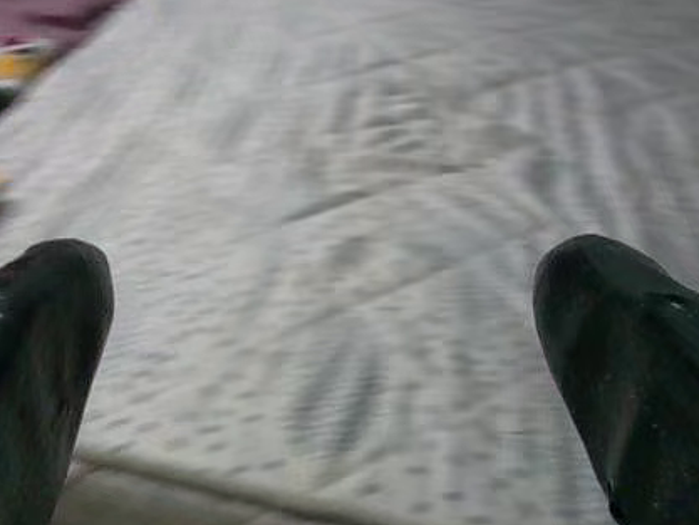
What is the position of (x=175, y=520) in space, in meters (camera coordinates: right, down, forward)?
(-0.091, 0.134, 0.351)

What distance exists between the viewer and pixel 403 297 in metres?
0.471

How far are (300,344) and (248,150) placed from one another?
0.228m

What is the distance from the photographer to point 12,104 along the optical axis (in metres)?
0.613

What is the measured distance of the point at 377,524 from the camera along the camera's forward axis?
0.352 m

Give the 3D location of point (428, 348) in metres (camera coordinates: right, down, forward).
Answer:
(0.048, 0.054, 0.439)

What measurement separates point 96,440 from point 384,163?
0.338 meters

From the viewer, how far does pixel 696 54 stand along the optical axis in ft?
2.756

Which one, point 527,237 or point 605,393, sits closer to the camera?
point 605,393

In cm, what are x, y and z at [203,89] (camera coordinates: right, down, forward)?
(-14.7, -17.3, 66.7)

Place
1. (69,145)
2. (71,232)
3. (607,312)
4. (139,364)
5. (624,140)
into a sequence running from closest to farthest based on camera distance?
1. (607,312)
2. (139,364)
3. (71,232)
4. (69,145)
5. (624,140)

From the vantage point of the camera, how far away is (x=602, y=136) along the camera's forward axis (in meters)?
0.661

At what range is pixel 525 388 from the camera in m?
0.423

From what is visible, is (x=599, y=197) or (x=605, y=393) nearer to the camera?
(x=605, y=393)

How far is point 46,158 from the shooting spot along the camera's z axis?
0.559 m

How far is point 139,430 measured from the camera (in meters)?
0.375

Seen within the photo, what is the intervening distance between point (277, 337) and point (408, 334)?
84 mm

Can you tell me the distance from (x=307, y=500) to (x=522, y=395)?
146 millimetres

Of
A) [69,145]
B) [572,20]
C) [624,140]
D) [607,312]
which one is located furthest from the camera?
[572,20]

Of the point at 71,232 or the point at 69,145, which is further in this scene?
the point at 69,145

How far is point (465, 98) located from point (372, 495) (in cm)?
45.5

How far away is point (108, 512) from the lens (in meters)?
0.353

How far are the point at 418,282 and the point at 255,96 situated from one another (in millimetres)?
291
